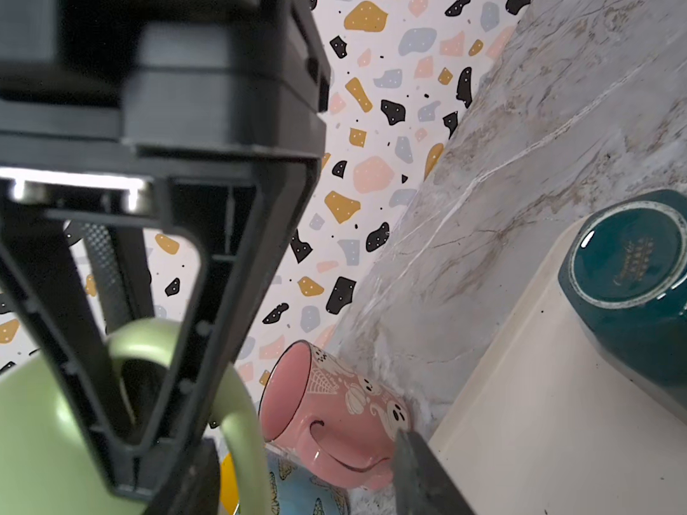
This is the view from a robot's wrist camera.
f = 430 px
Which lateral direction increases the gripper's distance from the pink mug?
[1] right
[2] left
2
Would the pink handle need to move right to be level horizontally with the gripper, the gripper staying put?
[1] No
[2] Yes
1
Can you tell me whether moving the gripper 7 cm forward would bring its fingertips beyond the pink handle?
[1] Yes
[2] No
2
